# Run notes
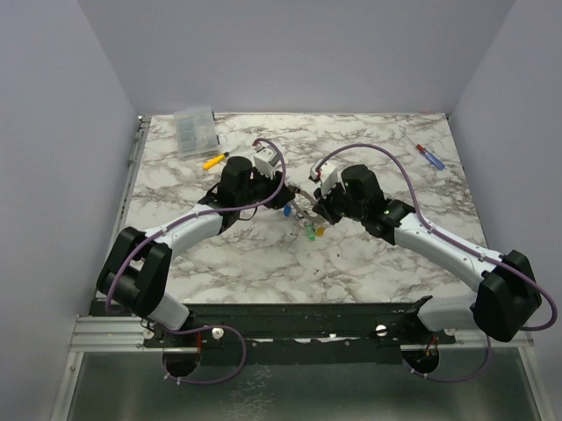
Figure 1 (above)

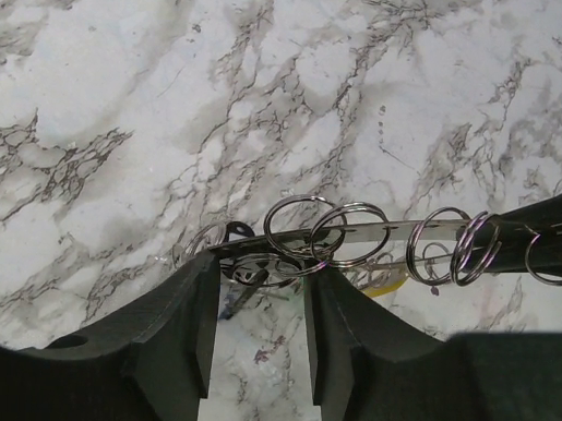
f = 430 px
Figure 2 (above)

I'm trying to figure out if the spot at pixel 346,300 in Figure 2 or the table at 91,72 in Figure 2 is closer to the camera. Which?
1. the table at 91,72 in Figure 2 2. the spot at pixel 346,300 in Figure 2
2
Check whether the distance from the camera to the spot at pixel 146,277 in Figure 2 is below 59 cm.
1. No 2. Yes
2
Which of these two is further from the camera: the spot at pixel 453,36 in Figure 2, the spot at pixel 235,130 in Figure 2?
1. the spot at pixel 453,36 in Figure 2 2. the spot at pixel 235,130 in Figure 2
1
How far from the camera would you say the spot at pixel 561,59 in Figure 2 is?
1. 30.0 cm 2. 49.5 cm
2
